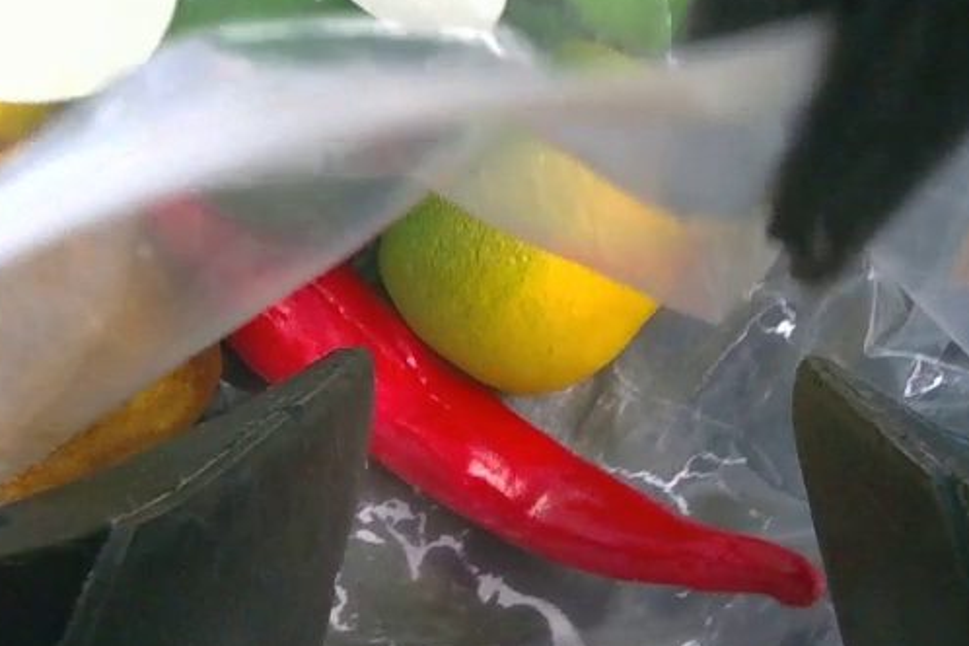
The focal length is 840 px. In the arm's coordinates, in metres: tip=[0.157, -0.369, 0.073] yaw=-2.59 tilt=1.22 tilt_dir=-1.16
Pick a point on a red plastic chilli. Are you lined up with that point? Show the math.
Red plastic chilli: pixel (524, 469)
Going straight down, the gripper lands at: (545, 394)
Error right in the image ≈ -0.004 m
Error up in the image ≈ -0.015 m
Image right, in the arm's axes = (cos(yaw), sin(yaw)) = (cos(-2.59), sin(-2.59)) = (-0.852, -0.524)
Image up, in the arm's axes = (-sin(yaw), cos(yaw)) = (0.524, -0.852)
Move = error right × image right + error up × image up = -0.004 × (-0.852, -0.524) + (-0.015) × (0.524, -0.852) = (-0.004, 0.015) m
Target = tip + move = (0.157, -0.369) + (-0.004, 0.015) = (0.153, -0.354) m
Length of the move = √((-0.004)² + 0.015²) = 0.016 m
Lined up (within 0.02 m)? 0.016 < 0.02, so yes
